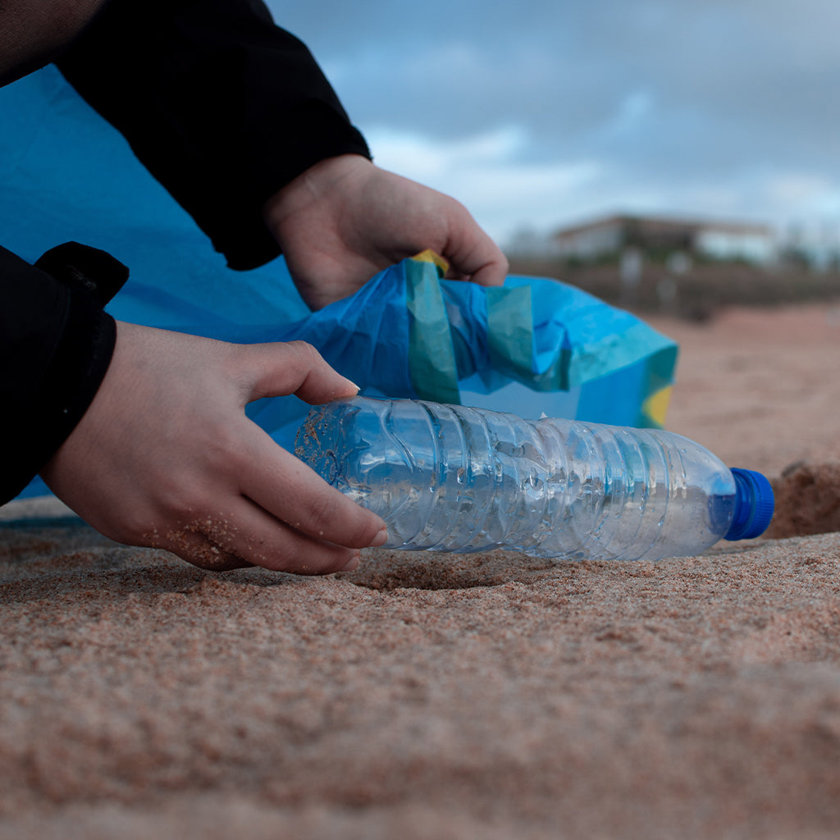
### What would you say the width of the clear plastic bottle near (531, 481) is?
6.0 centimeters

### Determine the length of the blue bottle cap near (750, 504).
2.9 centimeters

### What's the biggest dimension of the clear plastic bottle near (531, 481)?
21.8 centimeters

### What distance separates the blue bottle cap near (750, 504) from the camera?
48.0 centimeters

